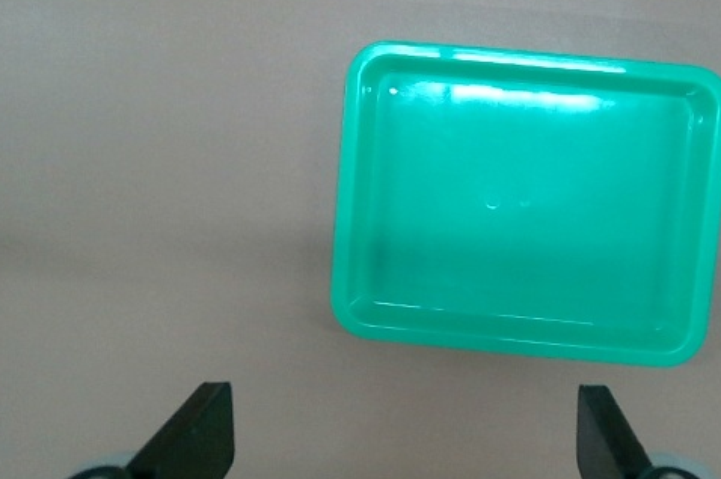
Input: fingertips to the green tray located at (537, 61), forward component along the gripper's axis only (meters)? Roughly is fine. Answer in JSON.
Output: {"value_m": 0.35}
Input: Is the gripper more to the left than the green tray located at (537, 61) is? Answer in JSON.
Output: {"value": true}
